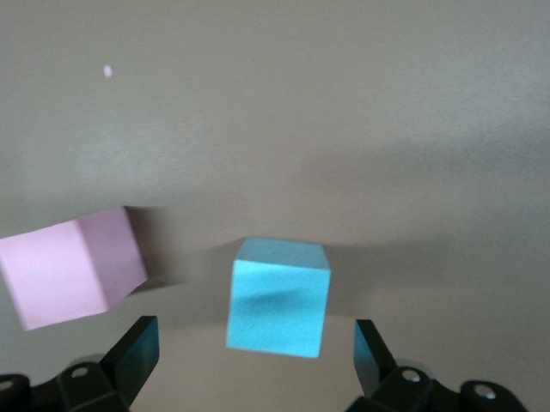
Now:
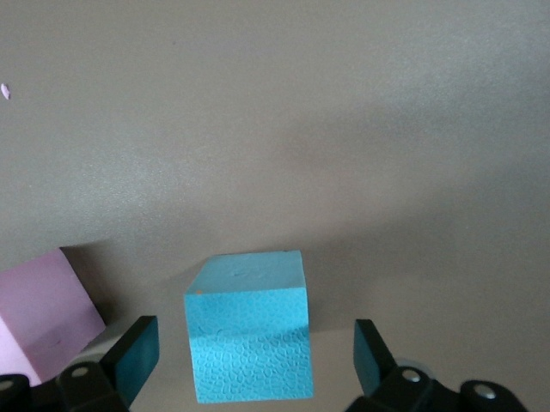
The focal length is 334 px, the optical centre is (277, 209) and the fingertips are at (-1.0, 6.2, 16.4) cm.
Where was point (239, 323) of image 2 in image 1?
[274, 289]
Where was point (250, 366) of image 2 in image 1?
[275, 324]
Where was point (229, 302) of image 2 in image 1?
[269, 271]
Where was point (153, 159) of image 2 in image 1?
[215, 149]
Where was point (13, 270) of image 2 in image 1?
[95, 217]
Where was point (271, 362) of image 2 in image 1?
[291, 323]
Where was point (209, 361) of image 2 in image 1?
[244, 314]
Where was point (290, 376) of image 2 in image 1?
[304, 337]
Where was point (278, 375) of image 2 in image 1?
[295, 334]
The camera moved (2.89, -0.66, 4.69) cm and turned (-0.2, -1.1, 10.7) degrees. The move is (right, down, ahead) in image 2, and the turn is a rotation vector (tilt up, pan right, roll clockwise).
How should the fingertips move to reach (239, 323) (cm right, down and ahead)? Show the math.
Match in image 1: (274, 289)
Lens distortion: small
Corrected for the turn = (274, 289) rotated by (0.2, 1.1, -10.7) degrees = (295, 286)
Disparity in x = 295 − 239 = 56 px
Pixels from centre = 295 − 277 = 18 px
Depth = (focal length × move right − pixels from centre × move ahead) / disparity = (334 × 2.89 − 18 × 4.69) / 56 = (965.26 − 84.42) / 56 = 880.84 / 56 = 15.7 cm
Right of the camera = (x − centre x) × depth / focal length = (239 − 277) × 15.7 / 334 = -1.8 cm
Down from the camera = (y − centre y) × depth / focal length = (323 − 209) × 15.7 / 334 = 5.4 cm
Offset = (right, down, depth) − fingertips = (-1.8, 5.4, 15.7) − (-1.0, 6.2, 16.4) = (-0.8, -0.8, -0.7) cm
If I closed now, would that point be between the fingertips? yes
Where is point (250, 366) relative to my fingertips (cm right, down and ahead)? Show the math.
Match in image 1: (275, 324)
Lens distortion: small
Corrected for the turn = (275, 324) rotated by (0.2, 1.1, -10.7) degrees = (303, 321)
Disparity in x = 303 − 250 = 53 px
Pixels from centre = 303 − 277 = 26 px
Depth = (focal length × move right − pixels from centre × move ahead) / disparity = (334 × 2.89 − 26 × 4.69) / 53 = (965.26 − 121.94) / 53 = 843.32 / 53 = 15.9 cm
Right of the camera = (x − centre x) × depth / focal length = (250 − 277) × 15.9 / 334 = -1.3 cm
Down from the camera = (y − centre y) × depth / focal length = (366 − 209) × 15.9 / 334 = 7.5 cm
Offset = (right, down, depth) − fingertips = (-1.3, 7.5, 15.9) − (-1.0, 6.2, 16.4) = (-0.3, 1.3, -0.5) cm
If I closed now, would that point be between the fingertips? maybe
